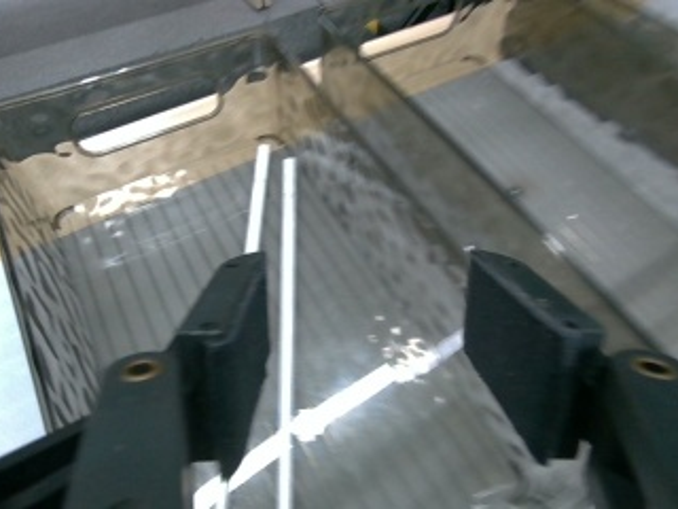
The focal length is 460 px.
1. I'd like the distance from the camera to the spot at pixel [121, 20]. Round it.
It's 155 cm away.
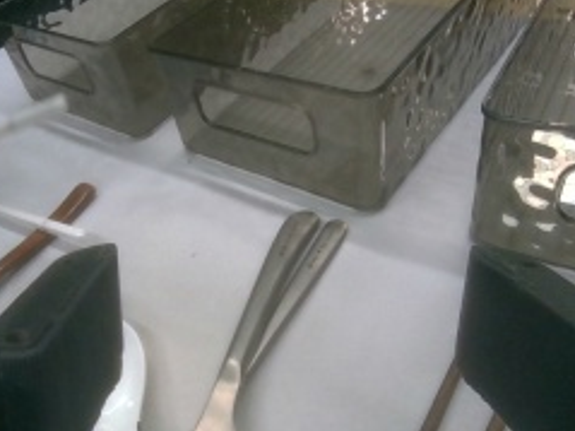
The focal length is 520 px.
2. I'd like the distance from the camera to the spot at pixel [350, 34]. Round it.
It's 44 cm away.
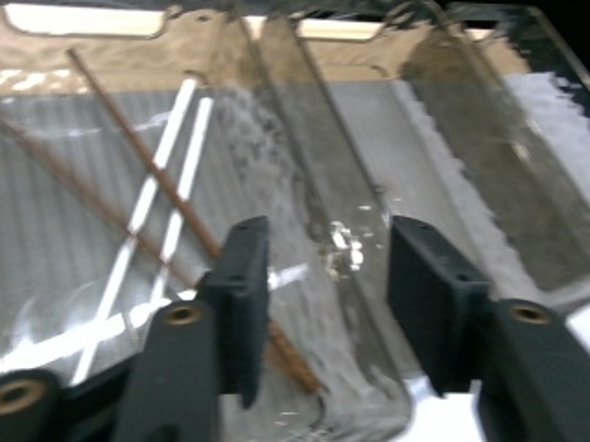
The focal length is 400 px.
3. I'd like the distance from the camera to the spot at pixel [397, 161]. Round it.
It's 35 cm away.
